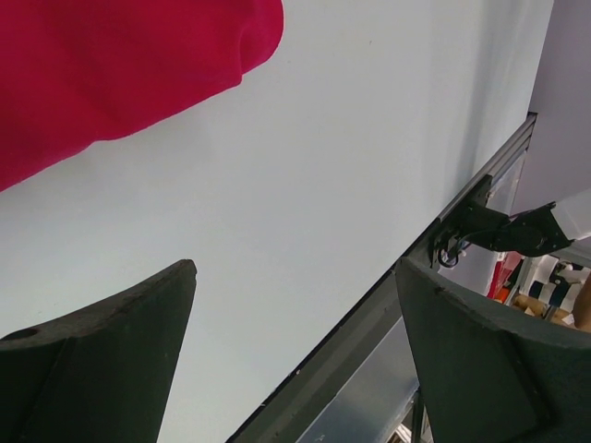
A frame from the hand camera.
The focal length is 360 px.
Approach-axis distance from fingertips to the crimson-red t-shirt @ [111, 65], please.
A. 9 cm
B. 6 cm
B

Work out how far left or right the crimson-red t-shirt @ [111, 65] is from the claw.
A. left 7 cm
B. right 7 cm
A

